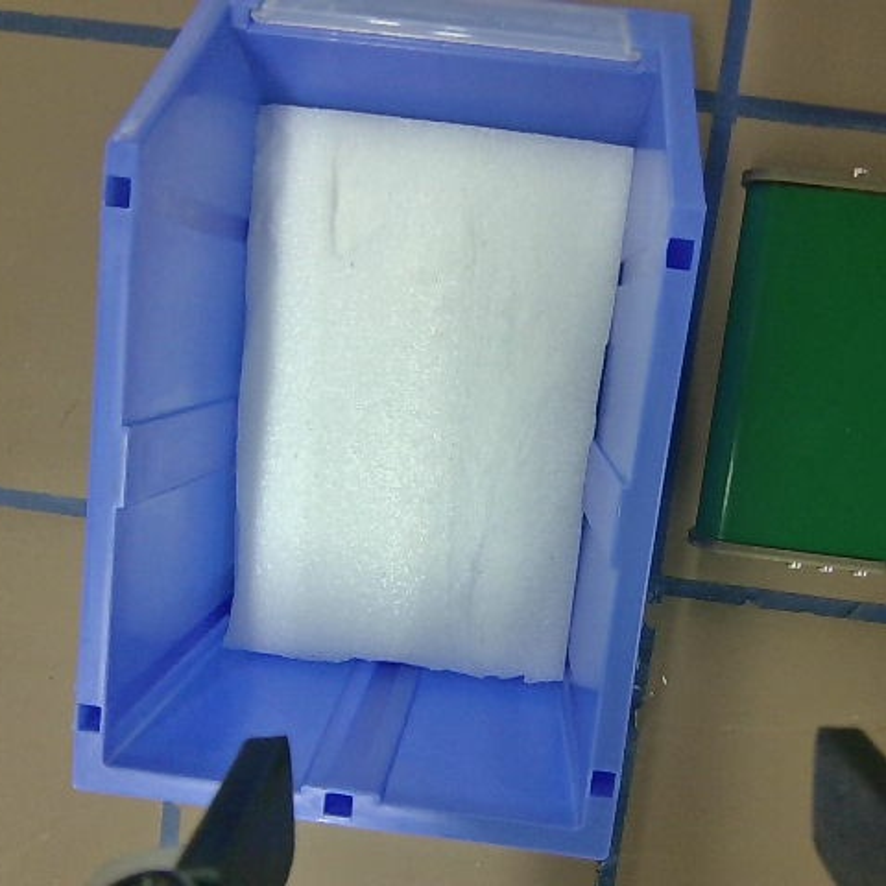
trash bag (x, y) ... Can't see any trash bag.
